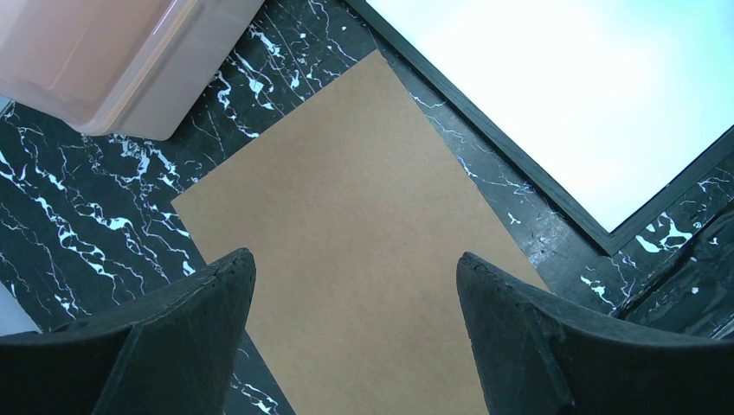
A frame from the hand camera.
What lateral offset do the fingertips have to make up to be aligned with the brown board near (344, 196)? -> Should be 0.6 inches to the left.
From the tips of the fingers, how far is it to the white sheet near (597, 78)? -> 14.0 inches, roughly.
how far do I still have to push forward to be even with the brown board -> Approximately 7.7 inches.
